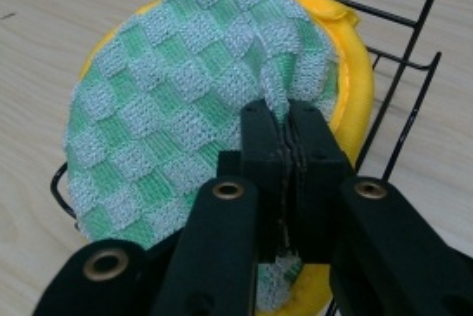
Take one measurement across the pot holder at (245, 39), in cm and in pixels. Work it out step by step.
Real size ≈ 12.6 cm
Opposite edges: (78, 228), (339, 4)
Size in the image = √((339 − 78)² + (228 − 4)²) = 344 px
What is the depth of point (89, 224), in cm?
13.0
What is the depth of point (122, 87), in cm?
14.0
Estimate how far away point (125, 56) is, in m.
0.14
